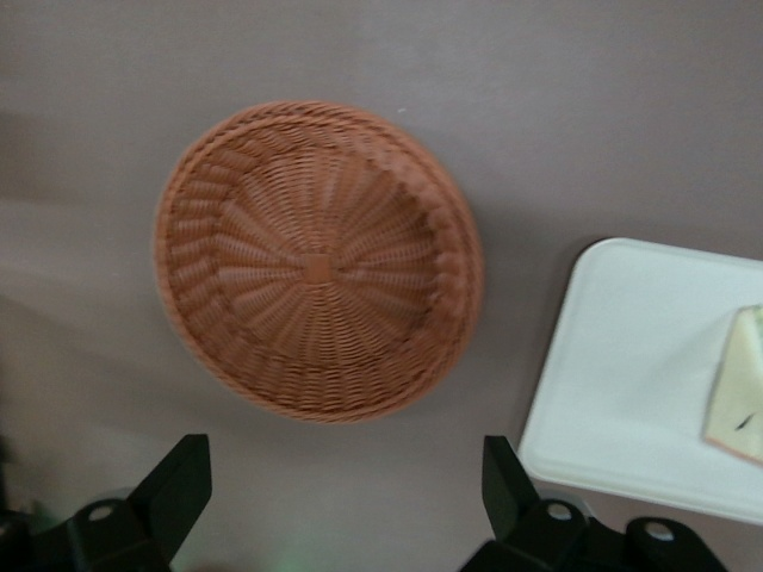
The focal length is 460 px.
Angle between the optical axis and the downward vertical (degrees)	20
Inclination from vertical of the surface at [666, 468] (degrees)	90
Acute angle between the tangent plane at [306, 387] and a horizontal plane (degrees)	56
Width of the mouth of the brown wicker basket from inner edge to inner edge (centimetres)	27.3
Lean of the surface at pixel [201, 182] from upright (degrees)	30
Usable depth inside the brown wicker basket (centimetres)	4.7
